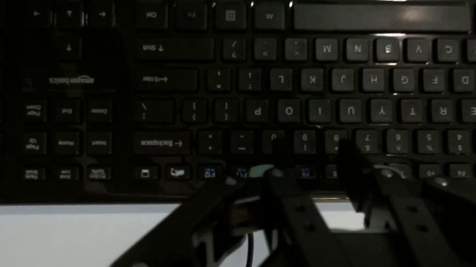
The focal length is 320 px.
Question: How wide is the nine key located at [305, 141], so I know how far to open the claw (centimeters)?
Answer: About 1.4 centimeters across.

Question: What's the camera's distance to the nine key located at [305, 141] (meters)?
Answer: I'd estimate 0.191 meters.

